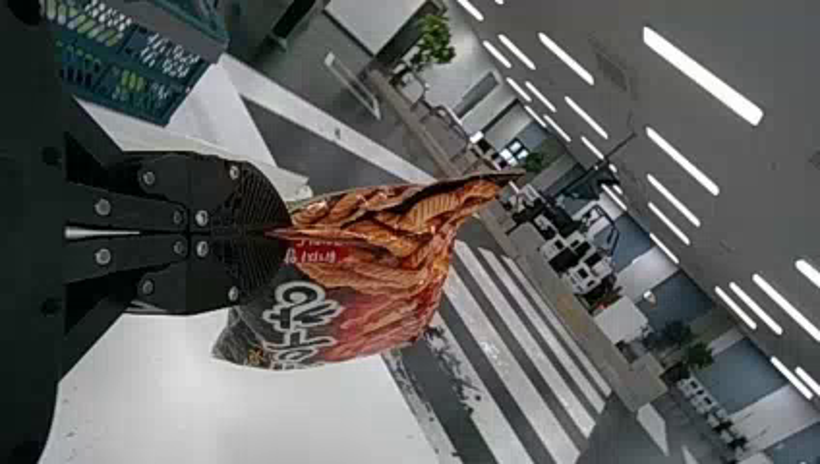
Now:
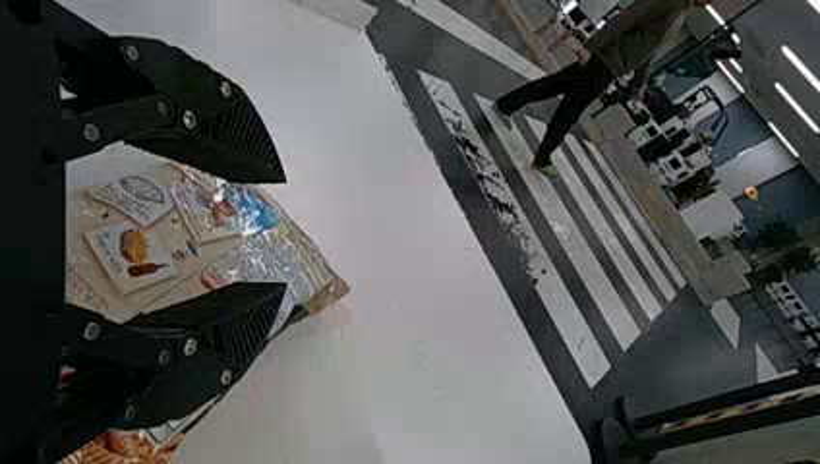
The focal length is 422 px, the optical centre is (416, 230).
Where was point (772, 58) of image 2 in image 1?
[643, 184]
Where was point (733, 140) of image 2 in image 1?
[626, 249]
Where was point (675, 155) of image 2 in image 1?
[582, 265]
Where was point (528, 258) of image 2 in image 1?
[462, 385]
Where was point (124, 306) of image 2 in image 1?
out of view
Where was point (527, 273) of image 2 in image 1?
[461, 403]
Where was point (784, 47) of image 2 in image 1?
[648, 175]
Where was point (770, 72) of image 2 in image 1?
[643, 194]
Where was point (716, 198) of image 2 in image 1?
[622, 303]
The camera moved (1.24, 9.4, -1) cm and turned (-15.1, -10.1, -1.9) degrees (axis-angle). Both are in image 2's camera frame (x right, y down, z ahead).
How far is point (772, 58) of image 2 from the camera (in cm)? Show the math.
In image 1: (643, 184)
Lens distortion: small
Without the rotation = (643, 184) rotated by (15.1, 10.1, 1.9) degrees = (776, 62)
Disparity in x = 776 - 772 = 4 px, too small to triangulate
Estimated depth: about 715.6 cm
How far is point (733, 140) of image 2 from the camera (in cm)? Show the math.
In image 1: (626, 249)
Lens distortion: small
Without the rotation = (626, 249) rotated by (15.1, 10.1, 1.9) degrees = (737, 141)
Disparity in x = 737 - 733 = 4 px, too small to triangulate
Estimated depth: about 1156.0 cm
